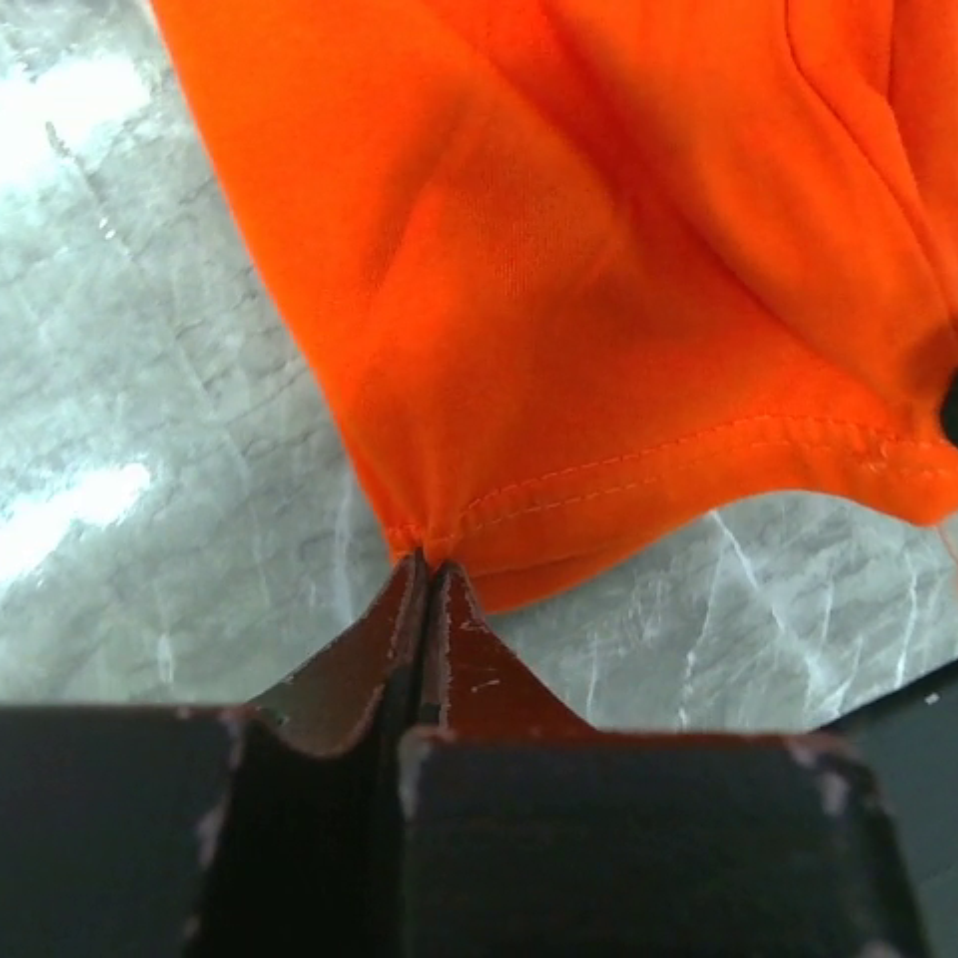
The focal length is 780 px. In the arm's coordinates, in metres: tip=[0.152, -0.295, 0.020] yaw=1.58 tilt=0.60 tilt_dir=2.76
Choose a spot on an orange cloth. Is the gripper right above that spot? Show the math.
Orange cloth: at (621, 268)
Going straight down, the gripper lands at: (425, 556)
Error right in the image: about 0.034 m
Error up in the image: about 0.057 m
Image right, in the arm's axes = (cos(yaw), sin(yaw)) = (cos(1.58), sin(1.58)) = (-0.009, 1.000)
Image up, in the arm's axes = (-sin(yaw), cos(yaw)) = (-1.000, -0.009)
Move = error right * image right + error up * image up = 0.034 * (-0.009, 1.000) + 0.057 * (-1.000, -0.009) = (-0.057, 0.033) m
Goal = tip + move = (0.152, -0.295) + (-0.057, 0.033) = (0.095, -0.262) m
Length of the move = sqrt((-0.057)^2 + 0.033^2) = 0.066 m
Lined up (within 0.02 m)? 0.066 >= 0.02, so no
